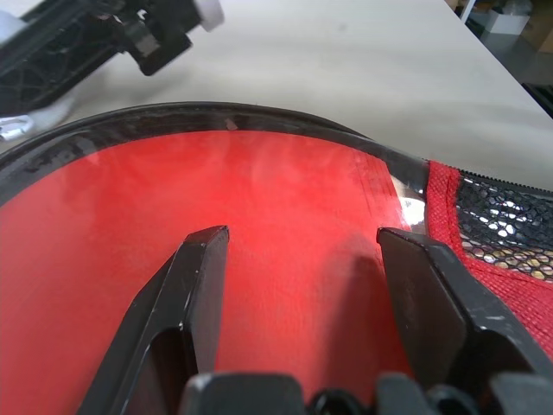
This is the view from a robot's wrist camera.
pixel (346,188) depth: 13.3 cm
depth of pixel (69,158): 13.8 cm
nearest pick (pixel (136,152), pixel (248,230)): pixel (248,230)
pixel (399,207) or pixel (255,139) in front: pixel (399,207)
distance from pixel (136,152) to pixel (399,207): 11.0 cm
pixel (297,163) depth from viewpoint: 14.4 cm
